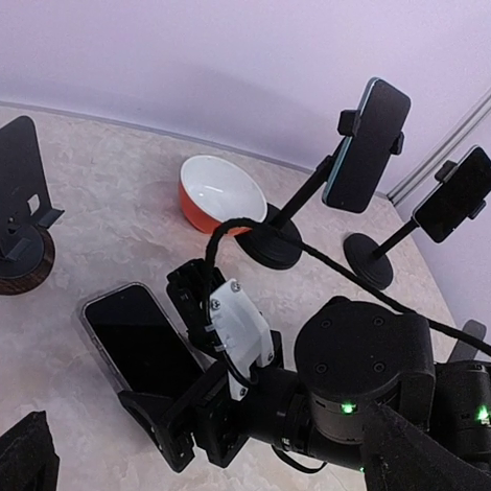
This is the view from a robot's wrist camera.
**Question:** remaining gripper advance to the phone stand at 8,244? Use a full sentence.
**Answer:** The approach-axis offset between the TCP and the phone stand at 8,244 is 0.179 meters.

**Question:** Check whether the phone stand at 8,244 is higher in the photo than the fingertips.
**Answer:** Yes.

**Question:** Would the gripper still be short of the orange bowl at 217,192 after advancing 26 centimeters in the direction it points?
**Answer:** yes

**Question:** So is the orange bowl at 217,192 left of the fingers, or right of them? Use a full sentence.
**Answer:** The orange bowl at 217,192 is positioned to the gripper's right.

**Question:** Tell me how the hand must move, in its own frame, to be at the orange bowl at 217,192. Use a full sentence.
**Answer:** The gripper should go 0.019 meters right, 0.055 meters down and 0.403 meters forward.

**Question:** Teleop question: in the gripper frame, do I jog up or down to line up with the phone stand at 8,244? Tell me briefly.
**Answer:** Move down.

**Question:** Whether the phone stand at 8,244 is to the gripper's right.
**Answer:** no

